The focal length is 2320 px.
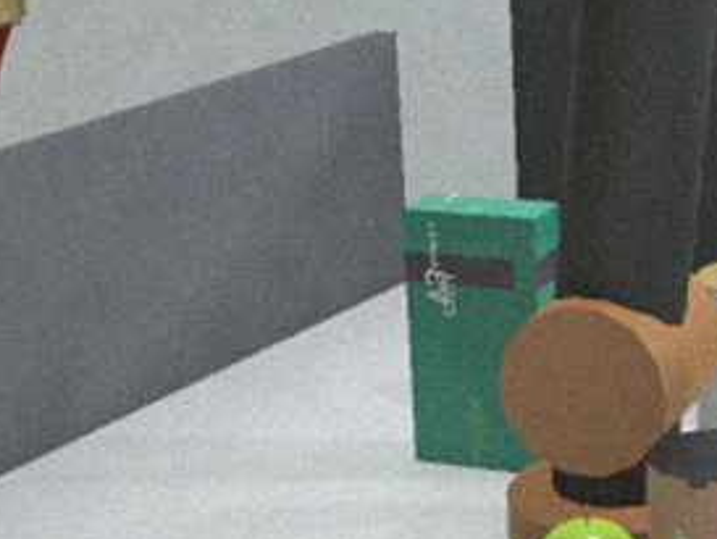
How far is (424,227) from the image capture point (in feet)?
5.045

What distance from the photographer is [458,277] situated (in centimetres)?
153.6

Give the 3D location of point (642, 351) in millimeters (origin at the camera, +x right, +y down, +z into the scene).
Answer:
(164, 47, 1339)

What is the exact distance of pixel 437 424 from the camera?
157.5 cm

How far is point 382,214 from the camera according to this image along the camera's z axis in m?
1.974

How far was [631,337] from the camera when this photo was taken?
1339 mm

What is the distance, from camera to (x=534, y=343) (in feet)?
4.490

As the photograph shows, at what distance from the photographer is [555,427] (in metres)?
1.378

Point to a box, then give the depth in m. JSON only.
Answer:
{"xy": [471, 319], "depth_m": 1.541}

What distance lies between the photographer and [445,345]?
155.5cm

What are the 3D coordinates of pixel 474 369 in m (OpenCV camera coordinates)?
(0.077, 0.067, 1.550)

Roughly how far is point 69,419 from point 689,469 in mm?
571
